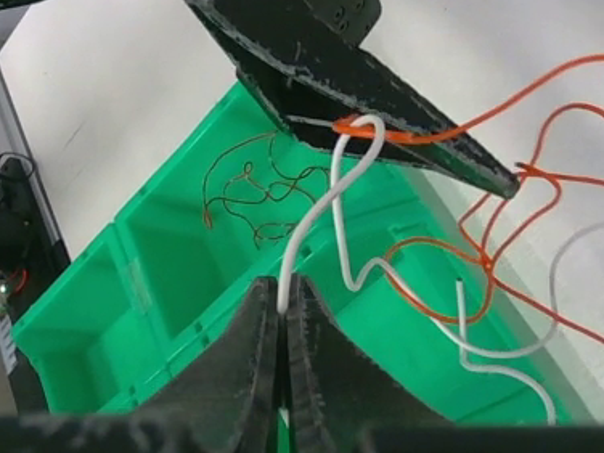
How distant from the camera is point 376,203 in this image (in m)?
0.392

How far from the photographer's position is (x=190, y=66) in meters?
0.586

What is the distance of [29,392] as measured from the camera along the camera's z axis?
0.645 meters

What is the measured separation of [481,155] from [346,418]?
0.499 ft

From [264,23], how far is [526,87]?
265 millimetres

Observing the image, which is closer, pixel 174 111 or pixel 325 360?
pixel 325 360

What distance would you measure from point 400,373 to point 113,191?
33.0cm

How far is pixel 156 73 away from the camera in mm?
613

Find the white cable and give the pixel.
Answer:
[323,201]

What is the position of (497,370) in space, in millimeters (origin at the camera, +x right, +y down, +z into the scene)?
(95, 70, 343)

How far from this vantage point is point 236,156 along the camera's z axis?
476 mm

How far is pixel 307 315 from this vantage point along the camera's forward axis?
115mm

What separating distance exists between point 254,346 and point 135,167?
0.531 m

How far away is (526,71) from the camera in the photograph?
1.329ft

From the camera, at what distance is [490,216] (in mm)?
405

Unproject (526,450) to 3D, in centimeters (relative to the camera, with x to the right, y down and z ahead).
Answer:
(1.0, 1.0, 3.3)

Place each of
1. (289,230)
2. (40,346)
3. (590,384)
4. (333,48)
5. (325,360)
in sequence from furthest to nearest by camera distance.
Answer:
1. (40,346)
2. (289,230)
3. (590,384)
4. (333,48)
5. (325,360)

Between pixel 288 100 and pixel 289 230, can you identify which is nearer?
pixel 288 100
